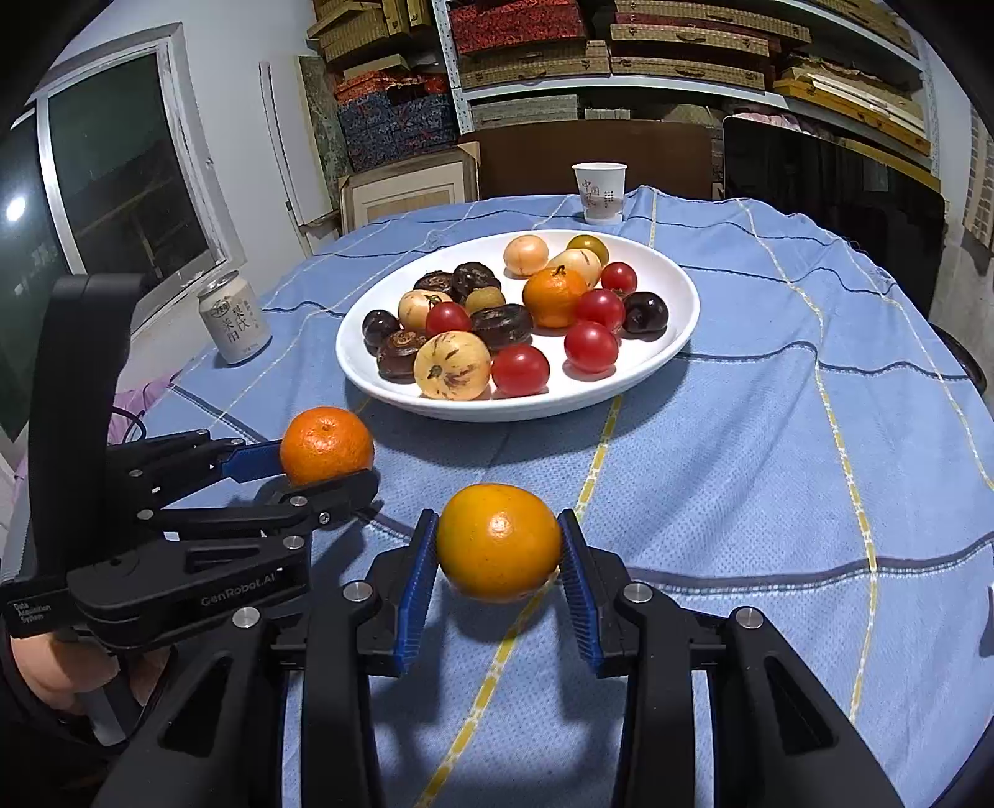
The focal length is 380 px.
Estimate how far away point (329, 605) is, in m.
0.07
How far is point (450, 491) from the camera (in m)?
0.19
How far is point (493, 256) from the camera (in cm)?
34.5
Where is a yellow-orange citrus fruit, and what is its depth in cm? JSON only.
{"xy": [500, 541], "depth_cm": 10.0}
